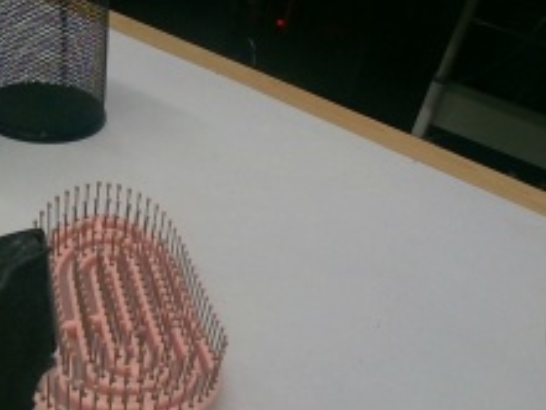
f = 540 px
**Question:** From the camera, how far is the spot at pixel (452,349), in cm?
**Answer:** 26.6 cm

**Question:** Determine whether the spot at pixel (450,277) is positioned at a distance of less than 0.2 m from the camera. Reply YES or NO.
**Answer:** NO

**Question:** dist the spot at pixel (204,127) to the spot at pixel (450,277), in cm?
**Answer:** 20.8 cm

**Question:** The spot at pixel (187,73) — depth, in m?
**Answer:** 0.499 m

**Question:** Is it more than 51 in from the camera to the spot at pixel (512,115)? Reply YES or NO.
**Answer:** YES

